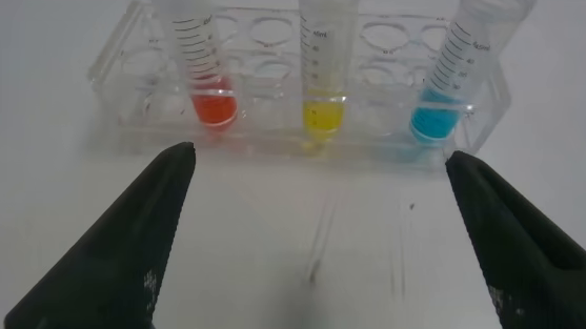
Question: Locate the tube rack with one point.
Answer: x=116, y=80

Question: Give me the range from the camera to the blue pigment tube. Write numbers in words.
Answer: Two hundred six millimetres.

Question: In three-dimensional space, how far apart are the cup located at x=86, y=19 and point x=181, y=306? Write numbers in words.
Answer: Not visible.

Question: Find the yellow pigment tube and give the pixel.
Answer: x=322, y=111

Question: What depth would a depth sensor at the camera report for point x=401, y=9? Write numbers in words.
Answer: Three hundred fifty-six millimetres.

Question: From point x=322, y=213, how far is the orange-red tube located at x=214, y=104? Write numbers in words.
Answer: One hundred millimetres.

